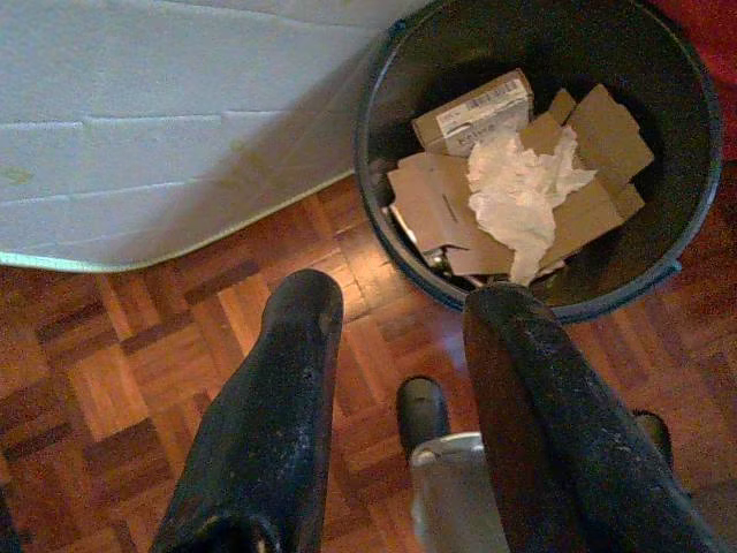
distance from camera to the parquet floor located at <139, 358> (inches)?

About 26.8 in from the camera.

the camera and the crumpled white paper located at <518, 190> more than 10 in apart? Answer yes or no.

yes

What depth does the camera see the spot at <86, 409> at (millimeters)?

686 mm from the camera.

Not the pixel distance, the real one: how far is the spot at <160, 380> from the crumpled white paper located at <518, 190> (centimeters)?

I'd say 55.8 cm.

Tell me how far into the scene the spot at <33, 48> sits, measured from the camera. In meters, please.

It's roughly 0.249 m from the lens.

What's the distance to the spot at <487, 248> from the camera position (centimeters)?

Looks like 47.1 cm.

